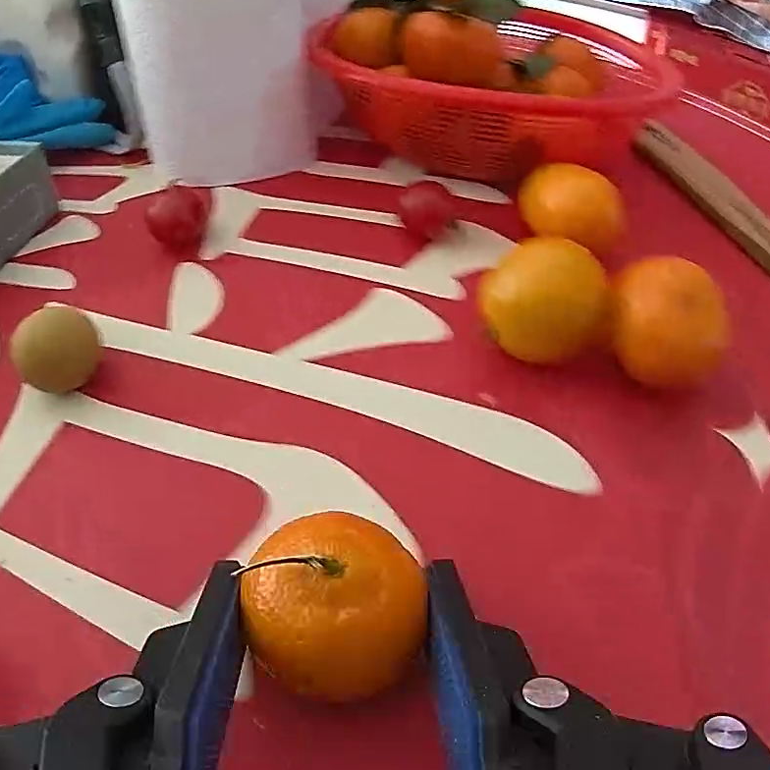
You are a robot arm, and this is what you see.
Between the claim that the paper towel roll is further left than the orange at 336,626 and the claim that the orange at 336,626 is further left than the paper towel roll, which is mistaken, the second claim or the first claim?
the second claim
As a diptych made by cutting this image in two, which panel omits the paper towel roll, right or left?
right
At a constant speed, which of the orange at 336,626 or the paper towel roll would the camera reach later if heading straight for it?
the paper towel roll
